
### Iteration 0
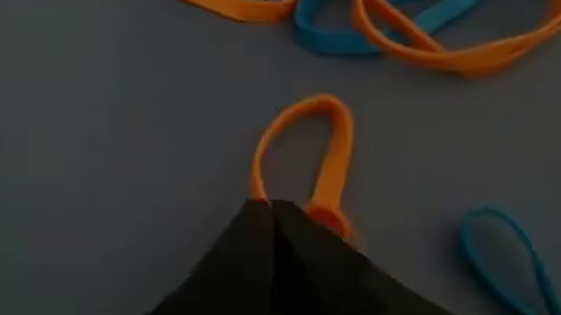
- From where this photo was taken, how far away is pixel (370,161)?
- 12.6cm

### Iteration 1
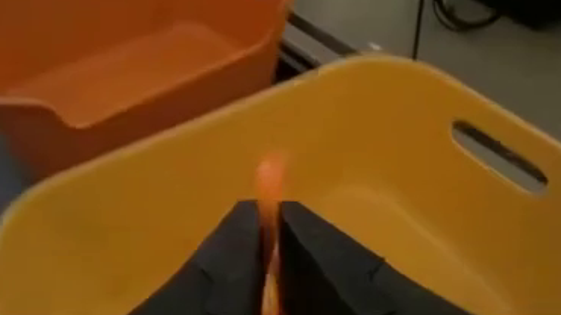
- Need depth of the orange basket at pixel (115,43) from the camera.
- 37.1cm
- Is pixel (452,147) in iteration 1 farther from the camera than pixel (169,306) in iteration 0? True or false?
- true

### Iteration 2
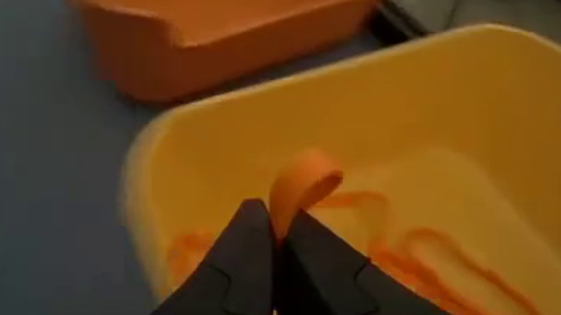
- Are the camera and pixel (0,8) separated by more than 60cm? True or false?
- false
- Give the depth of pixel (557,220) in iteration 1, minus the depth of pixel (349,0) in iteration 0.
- 5.9cm

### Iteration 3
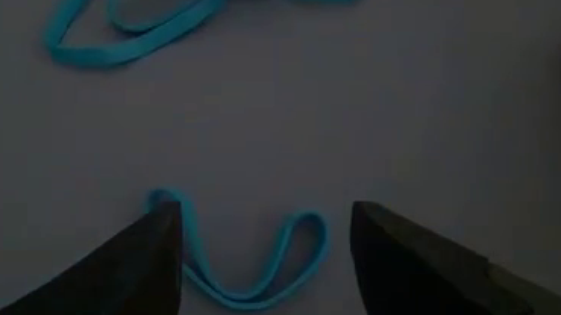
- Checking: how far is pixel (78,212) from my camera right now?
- 14.5cm
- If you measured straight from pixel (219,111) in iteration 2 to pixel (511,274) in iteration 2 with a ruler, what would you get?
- 16.2cm

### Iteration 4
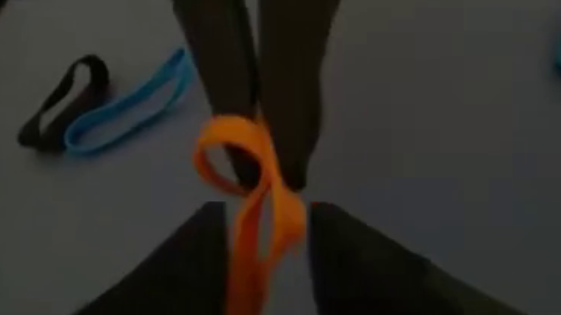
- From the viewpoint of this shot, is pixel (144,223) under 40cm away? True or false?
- true
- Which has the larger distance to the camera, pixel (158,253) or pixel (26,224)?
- pixel (26,224)
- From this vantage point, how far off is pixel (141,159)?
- 22.4cm

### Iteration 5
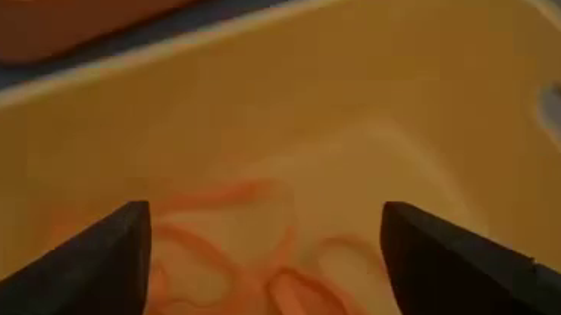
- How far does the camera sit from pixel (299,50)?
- 15.4cm
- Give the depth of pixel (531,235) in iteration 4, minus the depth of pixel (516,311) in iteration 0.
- 6.2cm
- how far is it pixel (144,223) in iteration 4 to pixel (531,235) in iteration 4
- 14.3cm
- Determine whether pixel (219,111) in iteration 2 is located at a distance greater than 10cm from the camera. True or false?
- true
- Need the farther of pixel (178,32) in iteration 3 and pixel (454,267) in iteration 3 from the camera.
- pixel (178,32) in iteration 3
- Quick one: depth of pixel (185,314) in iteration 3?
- 14.5cm
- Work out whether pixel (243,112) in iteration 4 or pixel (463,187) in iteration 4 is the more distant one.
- pixel (463,187) in iteration 4
